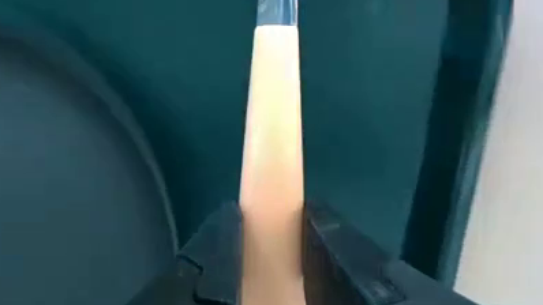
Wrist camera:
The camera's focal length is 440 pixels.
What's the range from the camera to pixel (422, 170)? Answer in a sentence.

Along the camera's viewing axis, pixel (422, 170) is 210 millimetres out.

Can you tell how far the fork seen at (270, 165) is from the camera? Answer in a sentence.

The distance between the lens and the fork seen at (270, 165) is 102 millimetres.

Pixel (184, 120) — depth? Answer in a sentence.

In this image, the depth of pixel (184, 120) is roughly 224 millimetres.

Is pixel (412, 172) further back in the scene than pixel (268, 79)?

Yep

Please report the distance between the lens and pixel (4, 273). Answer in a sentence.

The distance between the lens and pixel (4, 273) is 239 millimetres.

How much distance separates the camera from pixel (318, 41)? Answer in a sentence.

The distance from the camera to pixel (318, 41) is 213 millimetres.

